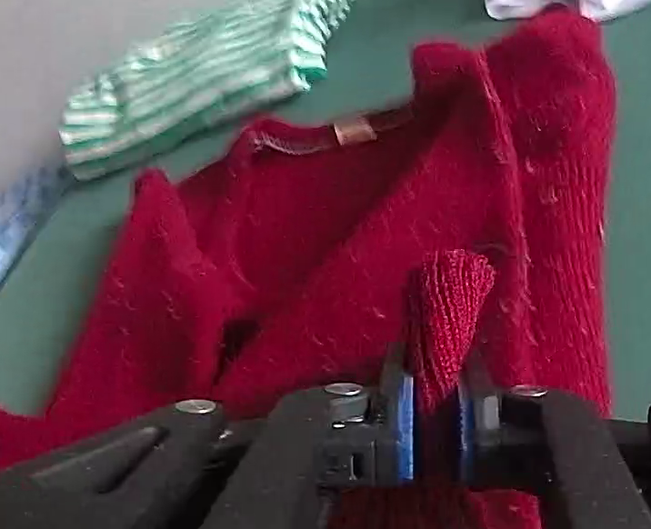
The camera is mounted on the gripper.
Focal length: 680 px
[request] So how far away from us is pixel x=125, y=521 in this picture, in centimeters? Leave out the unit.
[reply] 6.8
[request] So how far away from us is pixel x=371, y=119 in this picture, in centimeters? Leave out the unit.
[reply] 37.3
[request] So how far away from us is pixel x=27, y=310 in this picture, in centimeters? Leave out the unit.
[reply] 47.6
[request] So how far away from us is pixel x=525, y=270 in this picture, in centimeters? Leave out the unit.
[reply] 19.8
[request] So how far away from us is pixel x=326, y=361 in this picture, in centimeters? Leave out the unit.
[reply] 20.5
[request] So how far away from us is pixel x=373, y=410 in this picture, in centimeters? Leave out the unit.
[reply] 10.2
